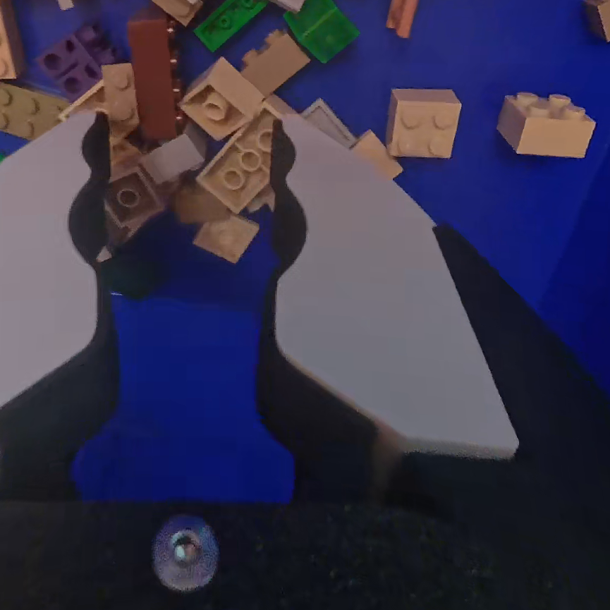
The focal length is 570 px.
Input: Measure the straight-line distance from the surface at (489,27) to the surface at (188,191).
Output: Approx. 9.3 centimeters
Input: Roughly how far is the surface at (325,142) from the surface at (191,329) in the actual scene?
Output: Approx. 10.2 centimeters
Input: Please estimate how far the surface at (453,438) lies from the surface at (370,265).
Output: Approx. 2.7 centimeters
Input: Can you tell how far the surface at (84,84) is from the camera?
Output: Approx. 13.9 centimeters
